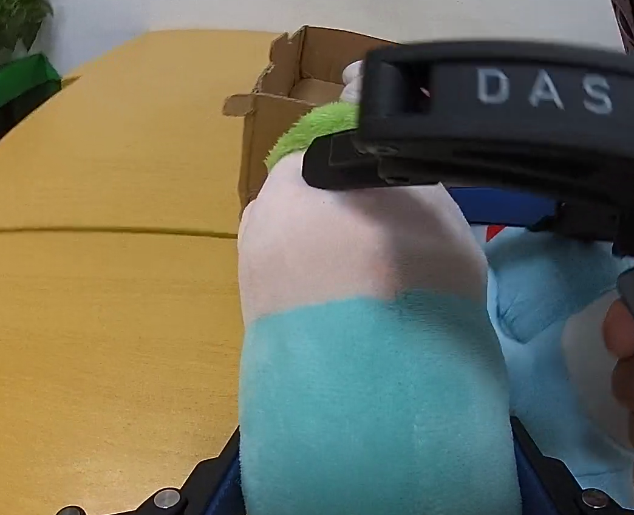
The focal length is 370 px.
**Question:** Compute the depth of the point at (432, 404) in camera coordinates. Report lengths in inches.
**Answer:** about 3.0 in

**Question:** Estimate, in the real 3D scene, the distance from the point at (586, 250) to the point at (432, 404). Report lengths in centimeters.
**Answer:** about 12.6 cm

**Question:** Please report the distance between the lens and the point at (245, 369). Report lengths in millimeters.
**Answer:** about 100 mm

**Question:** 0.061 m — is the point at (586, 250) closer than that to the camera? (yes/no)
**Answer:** no

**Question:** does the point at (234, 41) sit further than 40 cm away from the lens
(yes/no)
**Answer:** yes

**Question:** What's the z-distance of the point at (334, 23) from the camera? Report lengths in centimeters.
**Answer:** about 78.8 cm

